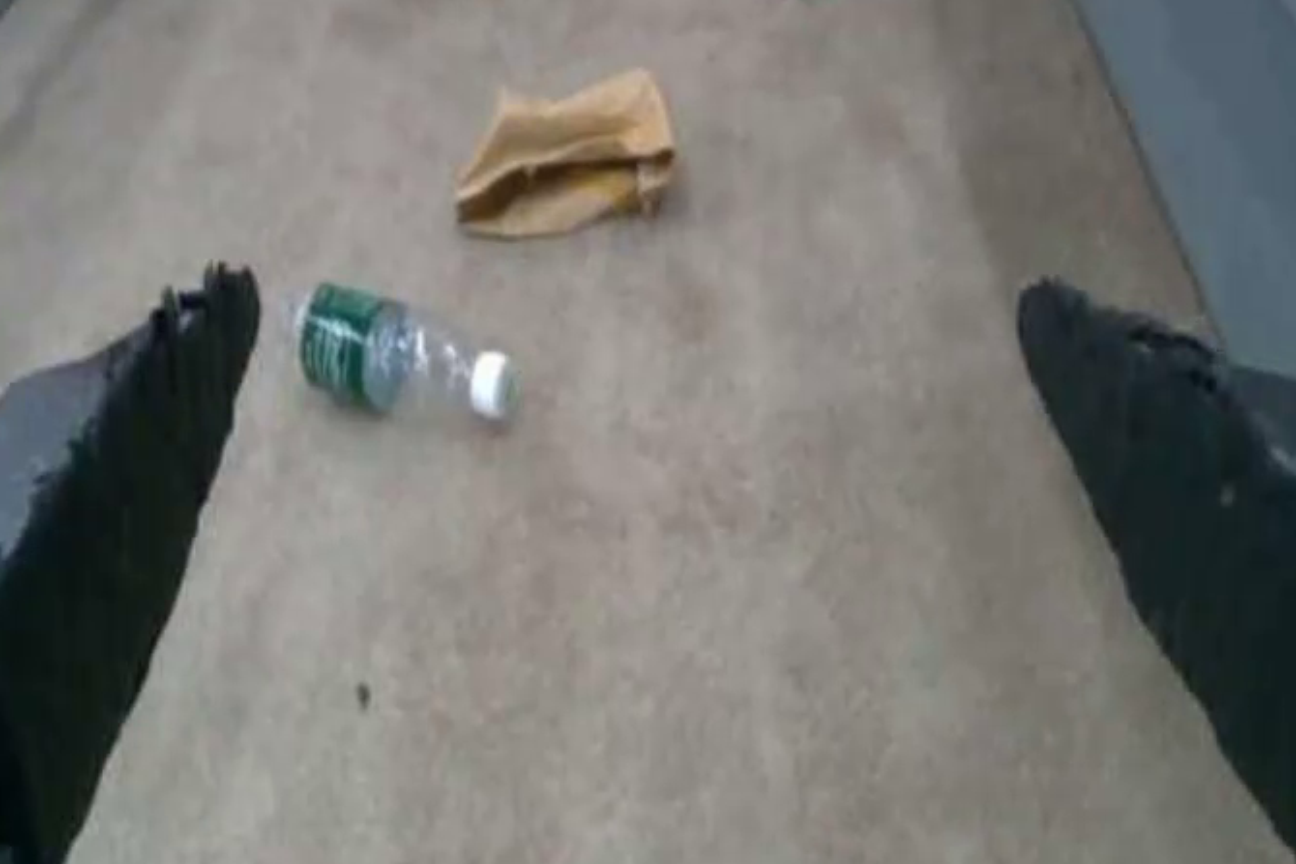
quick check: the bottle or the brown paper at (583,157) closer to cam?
the bottle
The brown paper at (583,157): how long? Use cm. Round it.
17 cm
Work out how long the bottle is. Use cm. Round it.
16 cm
